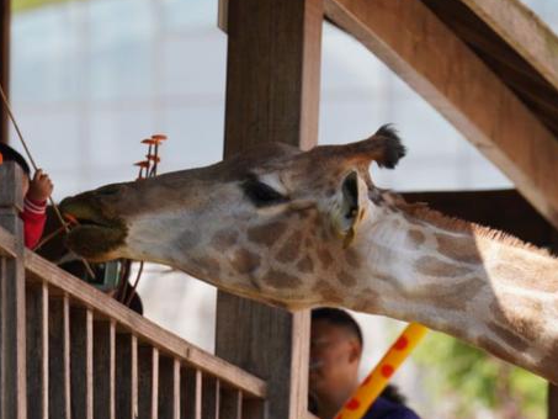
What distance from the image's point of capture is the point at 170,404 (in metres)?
12.0

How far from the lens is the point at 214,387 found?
12.7m

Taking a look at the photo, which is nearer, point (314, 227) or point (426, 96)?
point (314, 227)

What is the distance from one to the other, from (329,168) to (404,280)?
45cm

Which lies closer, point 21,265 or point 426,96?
point 21,265

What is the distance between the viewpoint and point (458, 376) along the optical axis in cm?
4807

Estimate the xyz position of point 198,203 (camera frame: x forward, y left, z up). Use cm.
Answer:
(1266, 25, 2)

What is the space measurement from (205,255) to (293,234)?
1.02 feet

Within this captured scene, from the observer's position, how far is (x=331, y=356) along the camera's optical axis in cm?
1833

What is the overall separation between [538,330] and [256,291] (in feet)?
3.07

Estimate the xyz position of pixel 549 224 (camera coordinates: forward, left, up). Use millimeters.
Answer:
(19657, -1314, -75)

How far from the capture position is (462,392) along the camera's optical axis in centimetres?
4822

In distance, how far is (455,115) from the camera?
1664cm

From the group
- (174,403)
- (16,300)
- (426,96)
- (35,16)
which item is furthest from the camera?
(35,16)

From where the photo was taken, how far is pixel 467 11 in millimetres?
15594

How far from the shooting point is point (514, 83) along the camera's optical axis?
57.4 ft

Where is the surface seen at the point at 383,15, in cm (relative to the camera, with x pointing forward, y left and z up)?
(1495, -39, 72)

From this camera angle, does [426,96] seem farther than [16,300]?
Yes

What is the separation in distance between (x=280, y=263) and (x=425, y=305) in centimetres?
48

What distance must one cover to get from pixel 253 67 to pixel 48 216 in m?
2.01

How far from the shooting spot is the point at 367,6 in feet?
48.1

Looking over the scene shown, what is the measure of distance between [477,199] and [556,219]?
108 centimetres

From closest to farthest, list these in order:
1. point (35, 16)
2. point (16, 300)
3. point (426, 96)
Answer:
1. point (16, 300)
2. point (426, 96)
3. point (35, 16)
